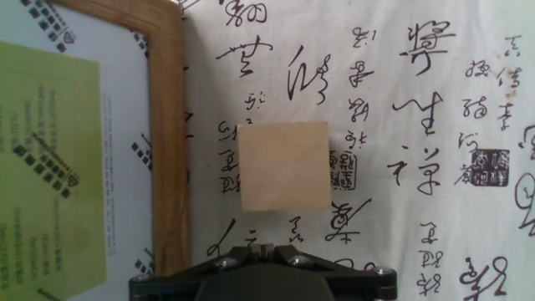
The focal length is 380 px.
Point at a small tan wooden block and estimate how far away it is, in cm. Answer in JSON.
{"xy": [285, 176], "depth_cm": 26.3}
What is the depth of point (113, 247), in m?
0.256
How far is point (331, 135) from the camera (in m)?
0.316
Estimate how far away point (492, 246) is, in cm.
31.2
